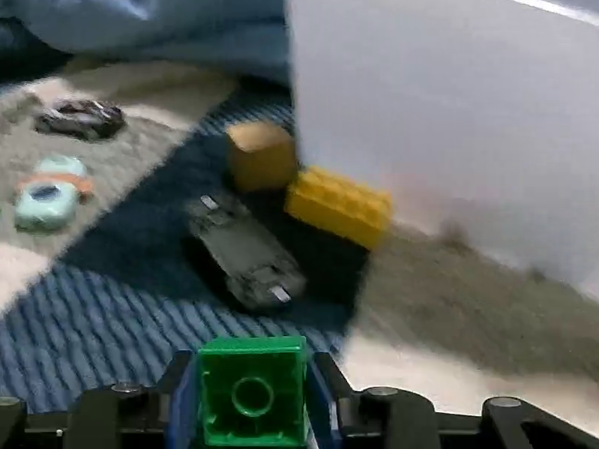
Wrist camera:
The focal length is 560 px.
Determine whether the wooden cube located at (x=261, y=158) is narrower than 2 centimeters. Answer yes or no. No.
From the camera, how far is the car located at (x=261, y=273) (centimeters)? 23.0 centimeters.
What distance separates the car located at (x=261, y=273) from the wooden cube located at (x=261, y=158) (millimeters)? 83 millimeters.
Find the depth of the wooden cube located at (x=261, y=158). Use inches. 11.5 inches.
